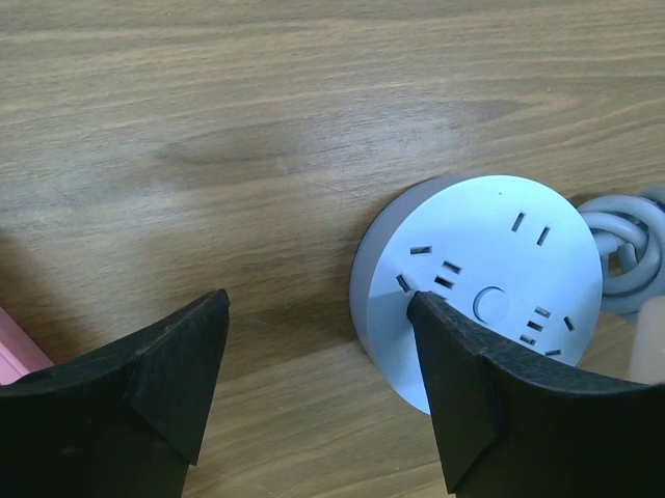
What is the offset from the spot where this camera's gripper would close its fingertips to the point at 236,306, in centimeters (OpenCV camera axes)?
(-3.4, 0.5, 1.4)

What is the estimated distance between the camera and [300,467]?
0.598ft

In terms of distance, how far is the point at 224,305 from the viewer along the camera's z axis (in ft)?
0.487

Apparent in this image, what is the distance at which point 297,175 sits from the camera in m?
0.162

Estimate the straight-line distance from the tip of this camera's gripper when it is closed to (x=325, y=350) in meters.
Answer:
0.037

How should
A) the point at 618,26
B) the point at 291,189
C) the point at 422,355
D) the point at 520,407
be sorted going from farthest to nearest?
1. the point at 618,26
2. the point at 291,189
3. the point at 422,355
4. the point at 520,407

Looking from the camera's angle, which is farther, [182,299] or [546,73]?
[546,73]

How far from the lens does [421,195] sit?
154 mm

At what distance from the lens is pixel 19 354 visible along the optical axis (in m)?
0.123

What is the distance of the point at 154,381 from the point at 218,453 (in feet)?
0.323

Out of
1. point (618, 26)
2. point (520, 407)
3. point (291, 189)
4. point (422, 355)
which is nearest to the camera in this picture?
point (520, 407)

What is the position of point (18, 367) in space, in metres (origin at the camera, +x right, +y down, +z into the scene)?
(-0.095, 0.034, 0.121)

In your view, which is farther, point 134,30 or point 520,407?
point 134,30

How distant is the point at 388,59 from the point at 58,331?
164mm

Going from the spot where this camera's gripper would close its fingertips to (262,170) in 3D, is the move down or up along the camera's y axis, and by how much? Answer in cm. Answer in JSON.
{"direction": "up", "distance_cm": 4.9}

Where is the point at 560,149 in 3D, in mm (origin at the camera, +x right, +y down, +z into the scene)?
(106, -50, 190)

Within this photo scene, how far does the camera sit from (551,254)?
0.158 meters

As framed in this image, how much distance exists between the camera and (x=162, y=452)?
0.313 feet

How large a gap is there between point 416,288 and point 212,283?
0.259 ft

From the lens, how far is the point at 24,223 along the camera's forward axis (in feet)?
0.462

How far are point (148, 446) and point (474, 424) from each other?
0.234 ft

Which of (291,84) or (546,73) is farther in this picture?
(546,73)

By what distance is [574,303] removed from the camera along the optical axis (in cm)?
16.4

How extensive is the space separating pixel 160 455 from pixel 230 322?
0.238 ft

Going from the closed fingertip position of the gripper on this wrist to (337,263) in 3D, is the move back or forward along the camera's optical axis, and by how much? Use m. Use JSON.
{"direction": "forward", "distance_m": 0.022}

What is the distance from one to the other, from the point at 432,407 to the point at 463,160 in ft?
0.351

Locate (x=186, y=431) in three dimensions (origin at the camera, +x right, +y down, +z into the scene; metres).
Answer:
(-0.041, 0.048, 0.110)
